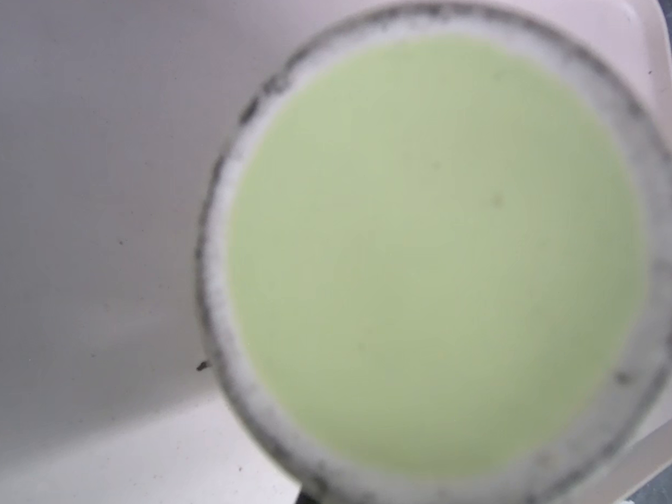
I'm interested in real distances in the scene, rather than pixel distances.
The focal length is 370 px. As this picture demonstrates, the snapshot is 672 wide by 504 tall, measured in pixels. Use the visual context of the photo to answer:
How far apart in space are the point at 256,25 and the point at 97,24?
2.13 inches

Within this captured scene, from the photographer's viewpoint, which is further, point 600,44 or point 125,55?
point 600,44

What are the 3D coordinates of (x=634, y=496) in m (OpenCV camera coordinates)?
(0.184, 0.140, 0.211)

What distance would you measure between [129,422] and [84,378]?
0.066 feet

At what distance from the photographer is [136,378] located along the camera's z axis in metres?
0.13

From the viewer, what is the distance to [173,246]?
13.7 cm

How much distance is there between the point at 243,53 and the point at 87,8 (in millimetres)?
51

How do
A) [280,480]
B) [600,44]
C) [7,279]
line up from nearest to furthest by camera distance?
[7,279], [280,480], [600,44]

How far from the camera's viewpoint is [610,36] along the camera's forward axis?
0.21 metres

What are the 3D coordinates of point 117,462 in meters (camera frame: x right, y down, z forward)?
(-0.072, 0.066, 0.129)

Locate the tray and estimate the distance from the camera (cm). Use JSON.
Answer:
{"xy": [14, 199], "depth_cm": 12.4}

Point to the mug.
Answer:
(439, 255)

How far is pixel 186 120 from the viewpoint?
139mm

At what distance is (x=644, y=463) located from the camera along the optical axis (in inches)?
7.87

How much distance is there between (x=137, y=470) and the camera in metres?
0.13

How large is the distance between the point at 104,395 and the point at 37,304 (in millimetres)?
35

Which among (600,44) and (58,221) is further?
(600,44)

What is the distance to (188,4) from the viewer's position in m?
0.14

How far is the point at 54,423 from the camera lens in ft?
0.41
